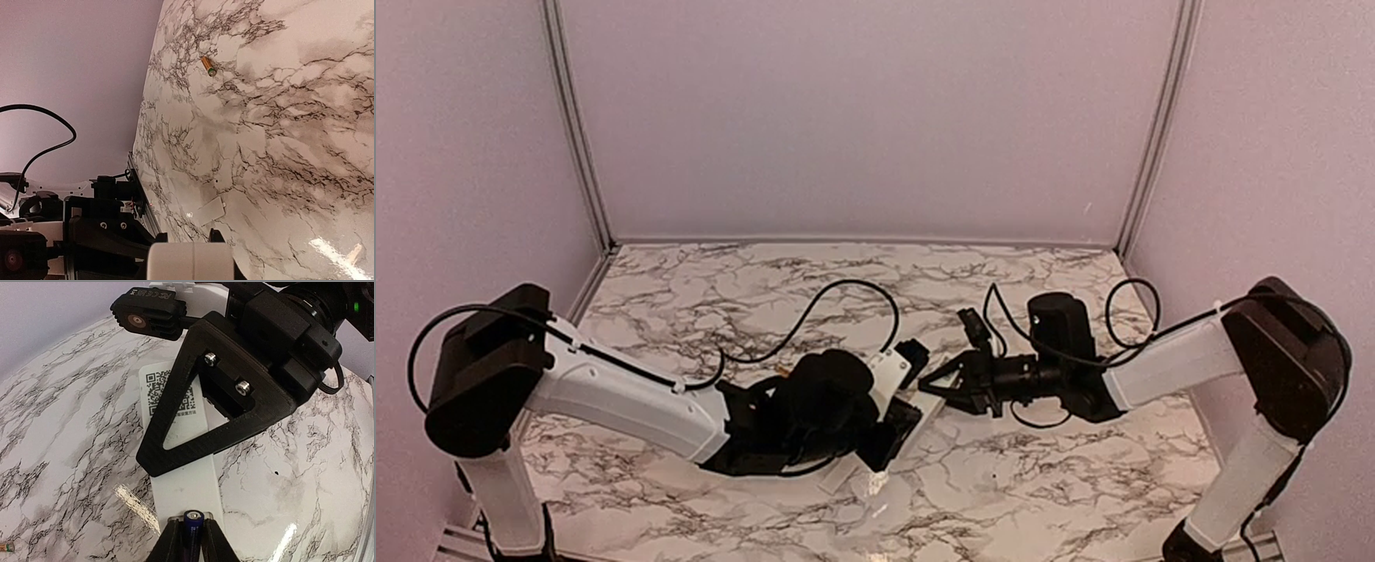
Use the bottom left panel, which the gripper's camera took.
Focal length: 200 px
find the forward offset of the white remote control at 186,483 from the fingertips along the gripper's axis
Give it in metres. 0.014 metres
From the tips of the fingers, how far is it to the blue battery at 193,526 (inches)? 0.4 inches
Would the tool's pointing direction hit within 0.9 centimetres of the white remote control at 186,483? nope
